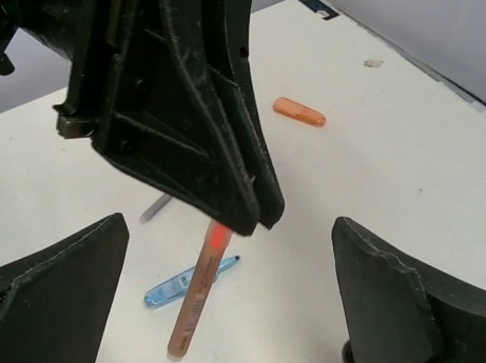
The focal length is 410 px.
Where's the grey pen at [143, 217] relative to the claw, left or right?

Left.

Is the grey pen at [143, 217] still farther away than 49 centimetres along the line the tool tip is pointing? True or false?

False.

